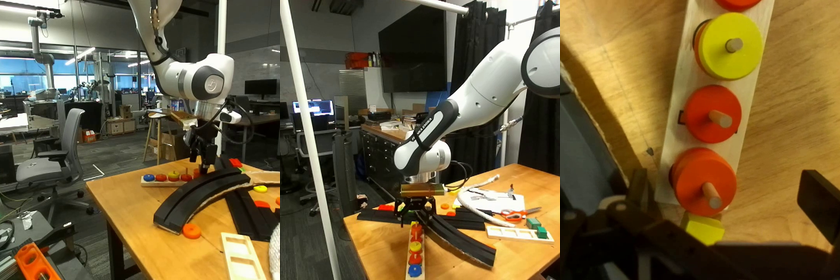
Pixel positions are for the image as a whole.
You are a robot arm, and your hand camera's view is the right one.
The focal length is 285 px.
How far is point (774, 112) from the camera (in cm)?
20.5
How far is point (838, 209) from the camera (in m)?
0.126
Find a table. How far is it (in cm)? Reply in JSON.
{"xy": [794, 117], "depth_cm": 20.7}
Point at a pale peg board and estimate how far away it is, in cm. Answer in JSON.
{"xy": [673, 136], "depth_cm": 19.0}
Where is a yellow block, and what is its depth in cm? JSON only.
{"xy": [704, 229], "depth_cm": 18.6}
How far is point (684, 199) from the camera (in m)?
0.168
